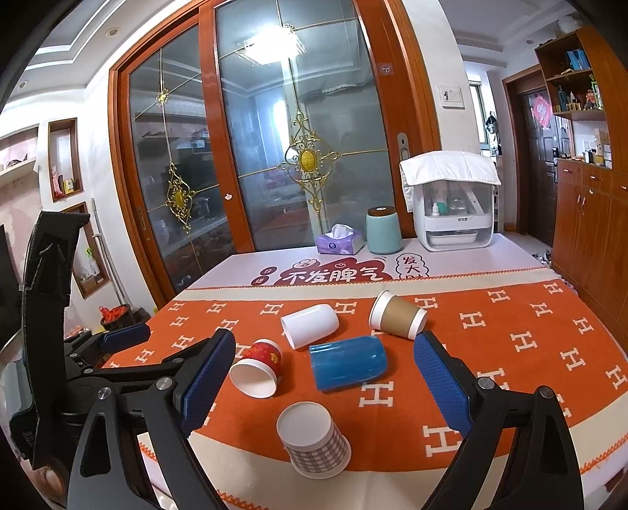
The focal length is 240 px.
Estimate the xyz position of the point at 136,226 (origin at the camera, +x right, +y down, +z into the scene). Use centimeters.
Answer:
(-111.6, -25.4, 108.8)

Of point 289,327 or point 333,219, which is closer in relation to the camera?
point 289,327

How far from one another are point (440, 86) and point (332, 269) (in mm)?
769

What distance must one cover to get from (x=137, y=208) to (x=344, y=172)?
119.3 centimetres

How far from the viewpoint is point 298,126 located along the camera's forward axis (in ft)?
2.615

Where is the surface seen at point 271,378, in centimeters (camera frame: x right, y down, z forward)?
(-7.4, 15.3, 30.8)

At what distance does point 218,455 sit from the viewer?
0.228m

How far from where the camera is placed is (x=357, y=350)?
1.042 ft

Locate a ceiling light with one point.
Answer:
(275, 43)

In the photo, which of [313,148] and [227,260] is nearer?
[313,148]

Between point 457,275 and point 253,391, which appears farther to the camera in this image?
point 457,275

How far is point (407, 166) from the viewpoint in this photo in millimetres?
620

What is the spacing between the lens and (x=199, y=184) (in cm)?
99.9

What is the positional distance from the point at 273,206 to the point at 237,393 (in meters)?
0.771

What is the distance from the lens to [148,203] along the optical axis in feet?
3.523

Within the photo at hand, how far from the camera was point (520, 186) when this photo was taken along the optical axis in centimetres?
233.2

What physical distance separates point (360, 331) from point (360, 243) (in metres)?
0.444

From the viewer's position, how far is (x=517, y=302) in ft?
1.284
